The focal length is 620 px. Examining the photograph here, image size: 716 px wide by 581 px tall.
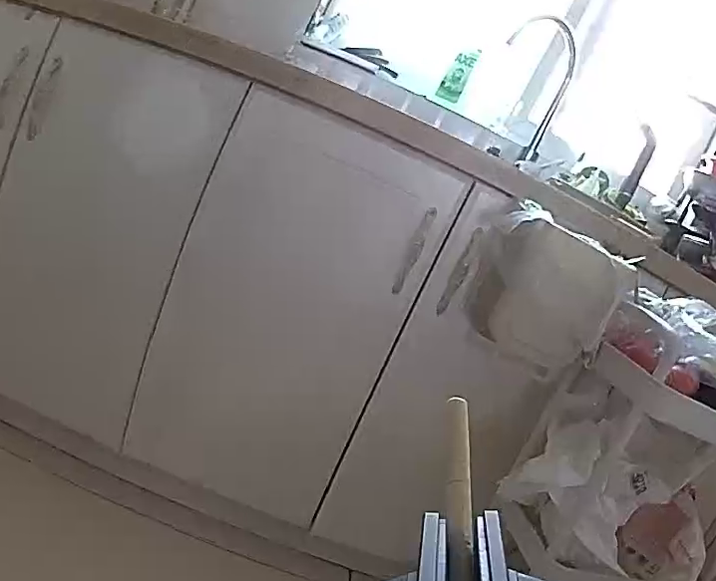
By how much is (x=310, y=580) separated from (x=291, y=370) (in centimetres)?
39.0

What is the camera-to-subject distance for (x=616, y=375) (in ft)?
2.467

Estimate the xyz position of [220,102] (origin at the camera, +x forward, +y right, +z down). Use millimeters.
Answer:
(892, -213, -288)

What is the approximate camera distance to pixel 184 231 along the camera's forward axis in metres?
0.935

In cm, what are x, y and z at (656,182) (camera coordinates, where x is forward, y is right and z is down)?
(143.2, 75.1, -29.8)

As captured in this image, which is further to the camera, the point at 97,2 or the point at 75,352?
the point at 75,352

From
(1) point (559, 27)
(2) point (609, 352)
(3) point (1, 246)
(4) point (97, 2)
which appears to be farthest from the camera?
(1) point (559, 27)

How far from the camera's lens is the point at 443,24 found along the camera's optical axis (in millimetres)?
1430

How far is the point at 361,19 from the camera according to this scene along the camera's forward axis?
56.57 inches

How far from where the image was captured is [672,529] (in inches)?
33.22

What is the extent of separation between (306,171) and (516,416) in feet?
1.680

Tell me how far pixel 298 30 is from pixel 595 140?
0.782 meters

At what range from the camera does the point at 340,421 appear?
3.241ft

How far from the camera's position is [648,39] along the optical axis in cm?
141.9

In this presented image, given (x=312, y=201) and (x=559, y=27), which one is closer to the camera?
(x=312, y=201)

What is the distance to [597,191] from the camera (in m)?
1.001

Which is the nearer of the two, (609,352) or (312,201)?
(609,352)

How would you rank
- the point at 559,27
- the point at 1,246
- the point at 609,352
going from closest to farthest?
the point at 609,352 → the point at 1,246 → the point at 559,27

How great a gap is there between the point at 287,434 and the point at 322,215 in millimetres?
362

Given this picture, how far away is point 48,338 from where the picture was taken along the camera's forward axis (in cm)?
97.9

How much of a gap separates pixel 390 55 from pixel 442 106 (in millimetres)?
190

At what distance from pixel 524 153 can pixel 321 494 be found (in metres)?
0.826

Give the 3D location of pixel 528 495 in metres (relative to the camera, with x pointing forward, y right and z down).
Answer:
(0.824, 0.242, 0.294)
